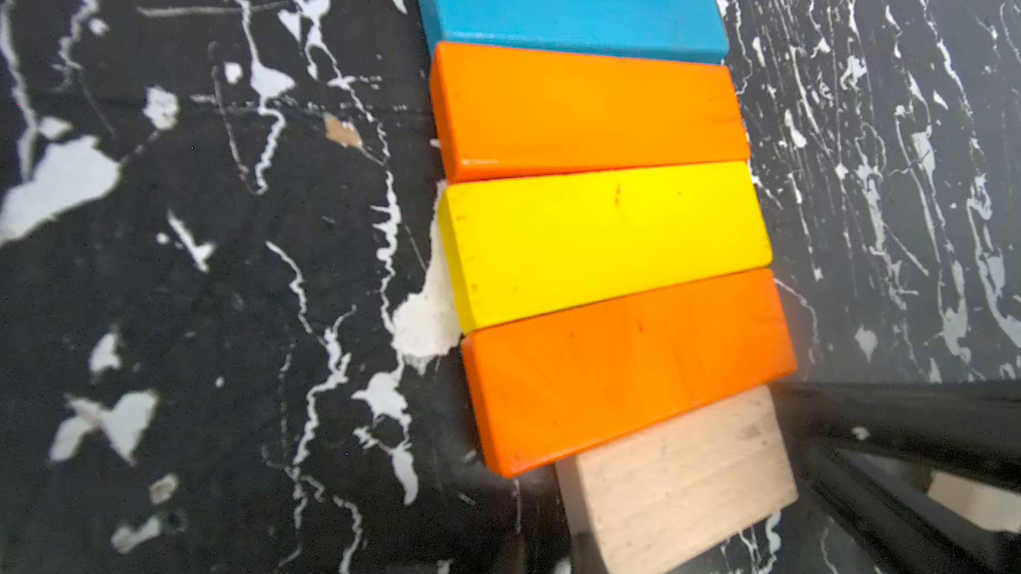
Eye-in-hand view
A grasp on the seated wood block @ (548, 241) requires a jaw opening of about 28 mm.
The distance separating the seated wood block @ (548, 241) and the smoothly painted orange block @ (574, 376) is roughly 28 mm.
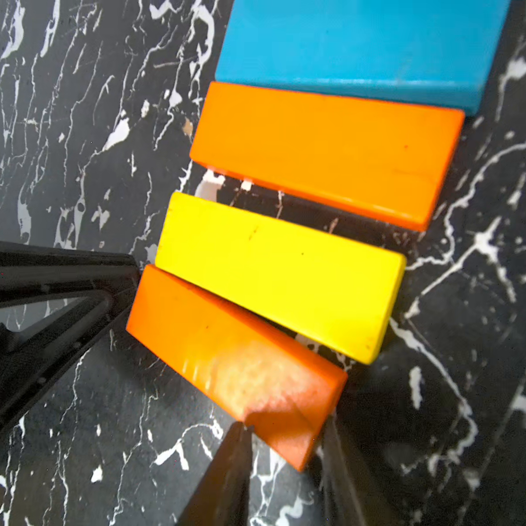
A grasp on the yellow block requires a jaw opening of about 28 mm.
